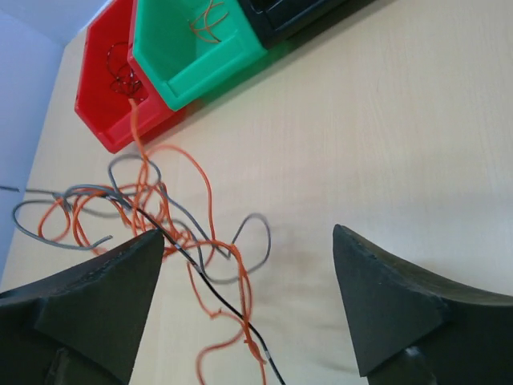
Input: How far should the hand move laterally to line up with the red bin located at x=100, y=109 in centimetres?
Output: left 19.4 cm
Input: how far ahead of the gripper tips is the red bin located at x=100, y=109 along its axis
Measure in centimetres.
Output: roughly 26.1 cm
